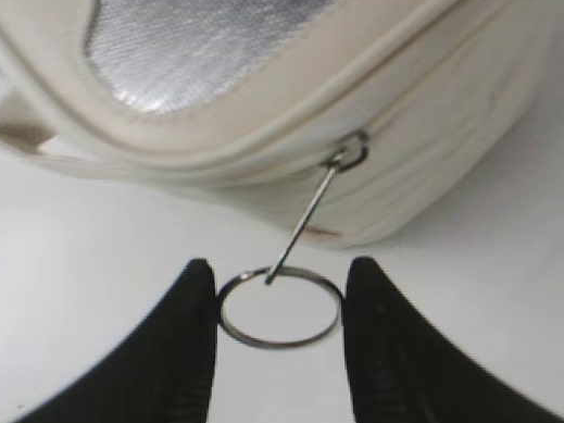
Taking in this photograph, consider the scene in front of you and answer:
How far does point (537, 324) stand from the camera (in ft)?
0.603

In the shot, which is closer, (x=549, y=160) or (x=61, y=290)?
(x=549, y=160)

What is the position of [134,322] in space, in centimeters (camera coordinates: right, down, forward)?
(-6.5, 4.8, 23.7)

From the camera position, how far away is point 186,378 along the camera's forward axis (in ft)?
0.287

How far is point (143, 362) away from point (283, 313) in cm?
13.7

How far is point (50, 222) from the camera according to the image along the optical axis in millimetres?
258

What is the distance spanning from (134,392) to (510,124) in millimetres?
169

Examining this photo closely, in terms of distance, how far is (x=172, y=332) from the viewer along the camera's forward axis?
3.50 inches

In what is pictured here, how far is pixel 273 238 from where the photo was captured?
0.221m

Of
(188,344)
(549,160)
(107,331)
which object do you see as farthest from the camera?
(107,331)

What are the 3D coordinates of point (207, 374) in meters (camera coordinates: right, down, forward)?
(-0.015, 0.032, 0.105)

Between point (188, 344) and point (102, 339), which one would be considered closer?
point (188, 344)

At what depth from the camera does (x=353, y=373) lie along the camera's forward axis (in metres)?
0.111

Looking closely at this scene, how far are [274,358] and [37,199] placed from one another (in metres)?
0.141

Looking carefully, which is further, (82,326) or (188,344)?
(82,326)

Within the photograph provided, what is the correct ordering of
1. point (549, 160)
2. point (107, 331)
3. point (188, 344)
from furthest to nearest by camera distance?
point (107, 331), point (549, 160), point (188, 344)

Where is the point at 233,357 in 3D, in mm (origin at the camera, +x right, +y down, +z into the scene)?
(-20, 59, 219)

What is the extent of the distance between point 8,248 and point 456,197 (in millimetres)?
211

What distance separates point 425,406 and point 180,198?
0.182m

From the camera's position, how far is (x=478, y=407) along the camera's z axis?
68 mm

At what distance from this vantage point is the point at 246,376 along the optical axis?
21.6cm

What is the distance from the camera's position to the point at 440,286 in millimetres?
196

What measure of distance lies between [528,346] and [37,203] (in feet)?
0.733
